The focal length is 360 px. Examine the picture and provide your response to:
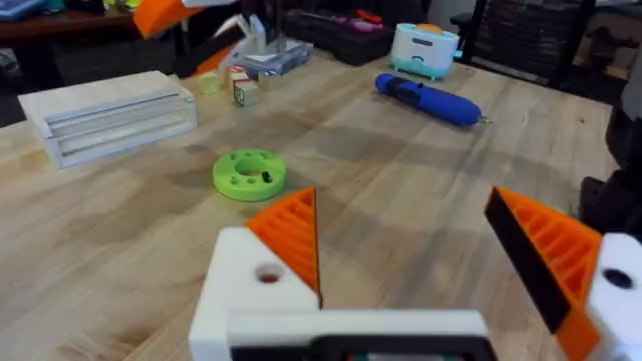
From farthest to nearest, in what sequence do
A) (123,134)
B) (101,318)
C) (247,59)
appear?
(247,59)
(123,134)
(101,318)

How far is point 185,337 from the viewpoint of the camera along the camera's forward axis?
290mm

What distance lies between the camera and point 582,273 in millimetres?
118

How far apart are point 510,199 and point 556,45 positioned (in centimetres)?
180.8

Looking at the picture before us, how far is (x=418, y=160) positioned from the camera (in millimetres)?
534

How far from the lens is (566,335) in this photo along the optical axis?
0.113m

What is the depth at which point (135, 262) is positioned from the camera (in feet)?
1.120

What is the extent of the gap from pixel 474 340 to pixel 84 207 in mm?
423

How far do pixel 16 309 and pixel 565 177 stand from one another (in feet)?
2.165

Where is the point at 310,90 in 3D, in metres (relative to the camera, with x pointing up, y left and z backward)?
(0.177, 0.015, -0.693)

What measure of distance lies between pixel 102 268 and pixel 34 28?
1192 mm

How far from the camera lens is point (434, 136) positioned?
0.595 m

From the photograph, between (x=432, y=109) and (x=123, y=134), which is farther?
(x=432, y=109)

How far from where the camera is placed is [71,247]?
0.348 metres

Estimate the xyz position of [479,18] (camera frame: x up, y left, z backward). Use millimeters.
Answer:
(767, -749, -1691)

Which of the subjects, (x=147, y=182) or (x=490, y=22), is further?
(x=490, y=22)

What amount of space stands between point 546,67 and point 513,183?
4.706 ft

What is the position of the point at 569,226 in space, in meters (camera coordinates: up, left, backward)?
(-0.016, -0.093, -0.135)

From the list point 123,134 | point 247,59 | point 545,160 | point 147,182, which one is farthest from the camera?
point 247,59

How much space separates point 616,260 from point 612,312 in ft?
0.080

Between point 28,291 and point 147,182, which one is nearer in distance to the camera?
point 28,291

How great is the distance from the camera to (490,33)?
1.707 m

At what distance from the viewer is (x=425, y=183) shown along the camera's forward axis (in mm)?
489
